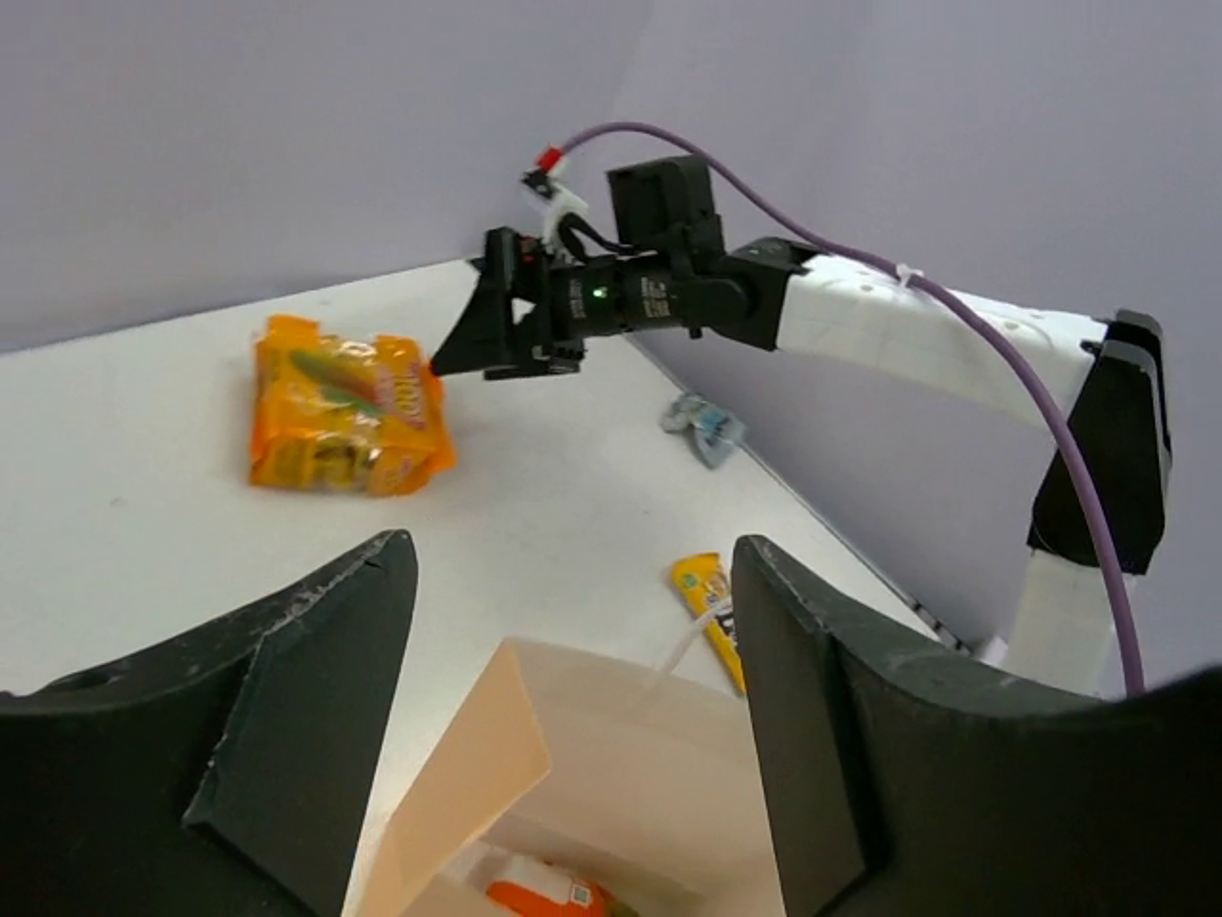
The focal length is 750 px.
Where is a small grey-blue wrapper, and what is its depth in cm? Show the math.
Pixel: (703, 428)
Endpoints: (675, 401), (732, 452)
Span in pixels = sqrt((732 - 675)^2 + (452 - 401)^2) = 76 px
Physical span ≈ 8.7 cm
Distance from the camera = focal length * physical span / span in pixels = 750 * 8.7 / 76 = 85.9 cm
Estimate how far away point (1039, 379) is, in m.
0.414
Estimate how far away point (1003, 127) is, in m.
0.669
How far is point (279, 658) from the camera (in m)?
0.090
